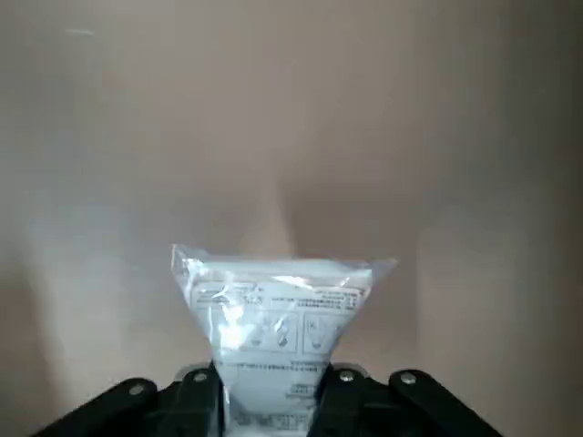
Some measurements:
Operator: Tell me how far into the scene the point at (454, 232) sits, measured from the camera. A rough figure will do. Spell it out.
Robot: Twenty centimetres.
Operator: Need to know the nearer one: the point at (353, 247) or the white packet at pixel (274, 332).
Robot: The white packet at pixel (274, 332).
Operator: the point at (42, 91) vs the point at (459, 407), which is further away
Robot: The point at (42, 91).
Operator: is the camera less than 8.9 centimetres away from the point at (54, 249)
Robot: No.
